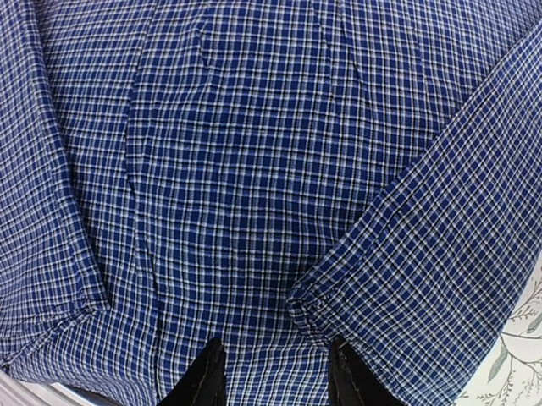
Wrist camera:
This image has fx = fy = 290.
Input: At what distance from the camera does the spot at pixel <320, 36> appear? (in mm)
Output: That's 120 mm.
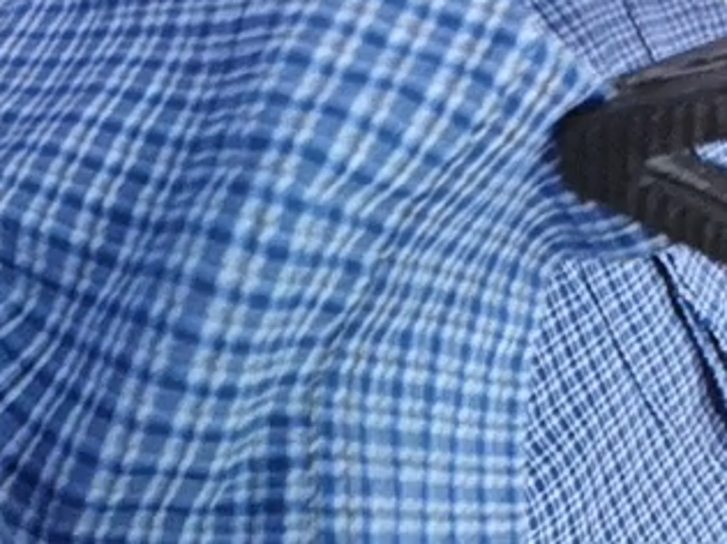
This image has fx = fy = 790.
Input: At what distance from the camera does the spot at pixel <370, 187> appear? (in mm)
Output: That's 116 mm.
